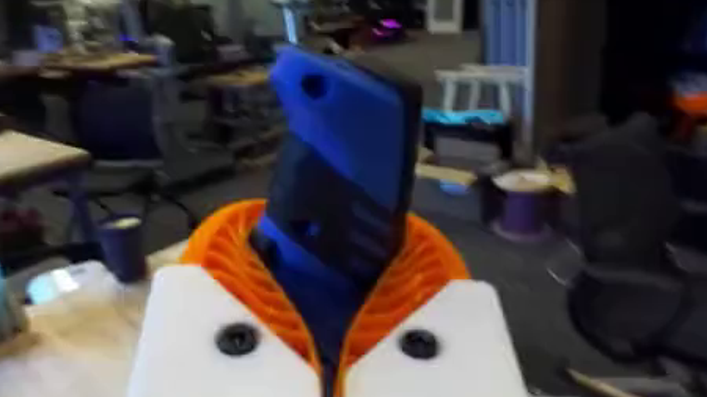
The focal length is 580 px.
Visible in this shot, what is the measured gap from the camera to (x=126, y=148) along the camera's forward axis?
3.158 meters

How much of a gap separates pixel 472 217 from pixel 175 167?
78.46 inches

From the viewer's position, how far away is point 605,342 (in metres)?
1.416

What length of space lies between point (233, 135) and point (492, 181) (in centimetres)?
219.5

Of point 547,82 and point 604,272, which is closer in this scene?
point 604,272

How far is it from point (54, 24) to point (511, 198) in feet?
11.624

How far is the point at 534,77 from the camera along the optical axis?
3.415m

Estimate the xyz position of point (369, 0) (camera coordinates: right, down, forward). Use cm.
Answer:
(14.2, -175.0, 505.9)

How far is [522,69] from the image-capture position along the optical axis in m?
3.513

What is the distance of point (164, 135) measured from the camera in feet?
12.604

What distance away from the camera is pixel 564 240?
3.069 meters

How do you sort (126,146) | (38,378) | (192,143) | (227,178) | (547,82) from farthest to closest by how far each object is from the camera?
(192,143)
(227,178)
(547,82)
(126,146)
(38,378)

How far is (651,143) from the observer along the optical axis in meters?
1.672

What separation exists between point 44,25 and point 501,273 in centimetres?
373.0

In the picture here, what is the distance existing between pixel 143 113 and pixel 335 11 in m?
2.452

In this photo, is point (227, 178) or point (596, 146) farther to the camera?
point (227, 178)

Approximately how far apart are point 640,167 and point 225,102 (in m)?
3.490

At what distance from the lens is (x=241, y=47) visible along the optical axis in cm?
460.1

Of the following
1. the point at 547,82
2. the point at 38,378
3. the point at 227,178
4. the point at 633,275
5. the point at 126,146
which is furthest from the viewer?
the point at 227,178

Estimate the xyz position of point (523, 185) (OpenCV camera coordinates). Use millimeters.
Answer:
(902, -68, 3112)

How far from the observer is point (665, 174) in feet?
5.585

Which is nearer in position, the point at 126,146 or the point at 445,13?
the point at 126,146

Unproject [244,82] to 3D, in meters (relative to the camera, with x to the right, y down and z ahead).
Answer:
(-0.796, -0.849, 4.134)
